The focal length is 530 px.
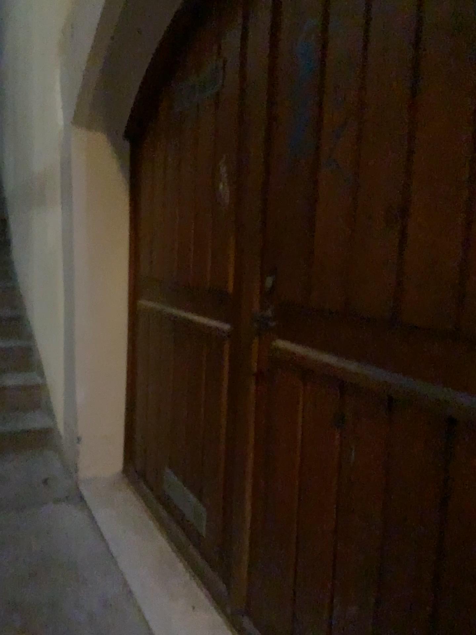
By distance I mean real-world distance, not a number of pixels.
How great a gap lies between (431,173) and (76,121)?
1842 mm

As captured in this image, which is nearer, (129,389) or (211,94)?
(211,94)

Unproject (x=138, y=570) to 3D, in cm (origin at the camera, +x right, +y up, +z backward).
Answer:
(-36, -96, -196)

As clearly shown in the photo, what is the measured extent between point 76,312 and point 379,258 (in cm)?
177

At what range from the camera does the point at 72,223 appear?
2.57 metres

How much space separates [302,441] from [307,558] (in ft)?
0.95

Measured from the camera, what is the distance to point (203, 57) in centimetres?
186

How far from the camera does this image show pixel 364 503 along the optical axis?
3.80 feet

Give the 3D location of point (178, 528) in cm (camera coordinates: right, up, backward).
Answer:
(-23, -85, -209)

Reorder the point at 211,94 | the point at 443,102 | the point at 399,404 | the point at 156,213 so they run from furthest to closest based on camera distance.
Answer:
the point at 156,213 → the point at 211,94 → the point at 399,404 → the point at 443,102

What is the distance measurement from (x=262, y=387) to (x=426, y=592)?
0.66m

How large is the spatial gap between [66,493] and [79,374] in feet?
1.87

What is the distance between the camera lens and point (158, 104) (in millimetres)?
2240

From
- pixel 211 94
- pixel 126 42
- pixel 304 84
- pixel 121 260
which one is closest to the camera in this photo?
pixel 304 84

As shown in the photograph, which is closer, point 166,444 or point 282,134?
point 282,134

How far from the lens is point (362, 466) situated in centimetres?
116

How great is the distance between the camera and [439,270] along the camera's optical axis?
3.21 feet

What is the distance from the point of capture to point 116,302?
2.57 m

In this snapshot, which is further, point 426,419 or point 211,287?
point 211,287

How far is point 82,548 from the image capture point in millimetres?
2102

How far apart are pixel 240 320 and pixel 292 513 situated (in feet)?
1.85

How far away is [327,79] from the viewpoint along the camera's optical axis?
49.6 inches

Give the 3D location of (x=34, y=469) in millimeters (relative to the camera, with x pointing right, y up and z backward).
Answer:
(-1059, -828, -2789)
